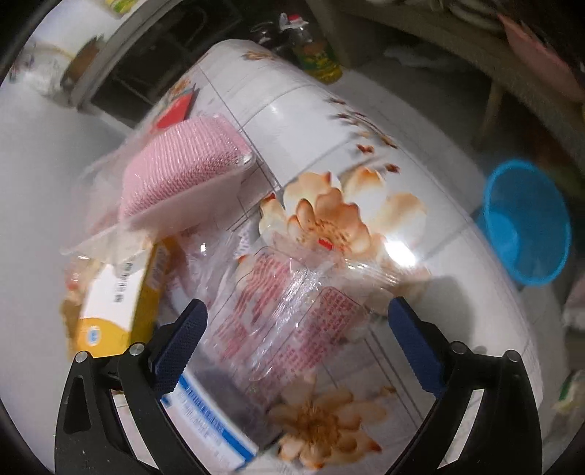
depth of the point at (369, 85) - 71.2 cm
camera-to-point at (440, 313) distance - 9.7 cm
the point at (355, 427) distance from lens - 9.7 cm
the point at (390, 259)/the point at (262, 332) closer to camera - The point at (390, 259)
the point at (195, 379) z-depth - 11.5 cm
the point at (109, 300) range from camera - 11.4 cm
